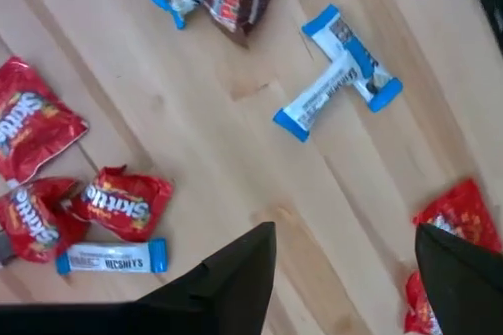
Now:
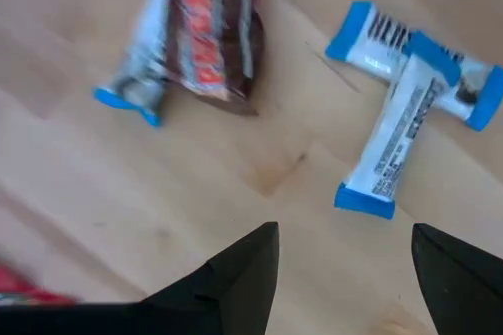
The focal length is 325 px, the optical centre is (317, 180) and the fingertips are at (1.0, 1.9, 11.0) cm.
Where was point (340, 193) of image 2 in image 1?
[278, 113]
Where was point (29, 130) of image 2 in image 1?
out of view
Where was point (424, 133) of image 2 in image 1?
[342, 100]
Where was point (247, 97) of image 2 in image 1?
[245, 35]
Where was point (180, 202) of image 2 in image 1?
[178, 83]
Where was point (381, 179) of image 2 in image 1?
[304, 114]
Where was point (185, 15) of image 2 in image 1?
out of view
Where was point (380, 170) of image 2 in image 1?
[306, 108]
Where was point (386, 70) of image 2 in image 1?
[332, 53]
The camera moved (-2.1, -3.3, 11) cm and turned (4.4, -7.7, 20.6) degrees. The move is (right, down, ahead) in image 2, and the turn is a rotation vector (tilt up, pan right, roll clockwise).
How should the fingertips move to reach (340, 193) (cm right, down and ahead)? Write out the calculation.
Match in image 1: (278, 113)
Lens distortion: small
Corrected for the turn = (278, 113) rotated by (-4.4, 7.7, -20.6) degrees = (305, 149)
Parallax in y = 149 - 193 = -44 px
Pixels from centre = 149 - 180 = -31 px
Depth = (focal length × move down - pixels from centre × move ahead) / parallax = (325 × (-3.3) - (-31) × 11) / (-44) = (-1072.5 - (-341)) / (-44) = -731.5 / (-44) = 16.6 cm
Right of the camera = (x - centre x) × depth / focal length = (340 - 317) × 16.6 / 325 = 1.2 cm
Down from the camera = (y - centre y) × depth / focal length = (193 - 180) × 16.6 / 325 = 0.7 cm
From the fingertips = (right, down, depth) - fingertips = (1.2, 0.7, 16.6) - (1.0, 1.9, 11.0) = (0.2, -1.2, 5.6) cm
Would closing now pinch that exact spot? no
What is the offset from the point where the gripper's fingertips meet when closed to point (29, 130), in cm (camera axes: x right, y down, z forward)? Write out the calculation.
Match in image 1: out of view, so can't triangulate
Depth ≈ 17.7 cm
Right of the camera ≈ -15.9 cm
Down from the camera ≈ -2.7 cm
From the fingertips = (right, down, depth) - fingertips = (-15.9, -2.7, 17.7) - (1.0, 1.9, 11.0) = (-16.9, -4.6, 6.7) cm
Would closing now pinch that exact spot? no
